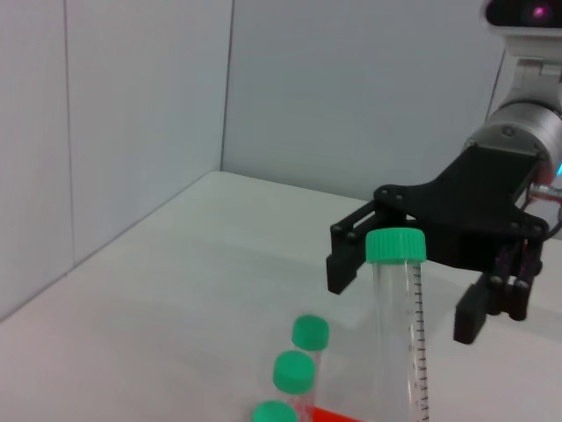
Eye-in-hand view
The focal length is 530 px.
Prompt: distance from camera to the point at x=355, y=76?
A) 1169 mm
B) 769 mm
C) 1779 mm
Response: B)

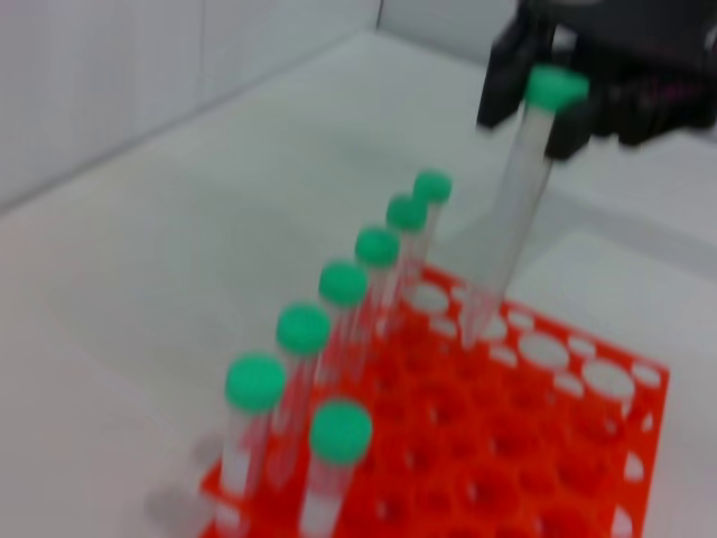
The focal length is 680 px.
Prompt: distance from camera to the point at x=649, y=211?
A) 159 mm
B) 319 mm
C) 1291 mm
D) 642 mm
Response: D)

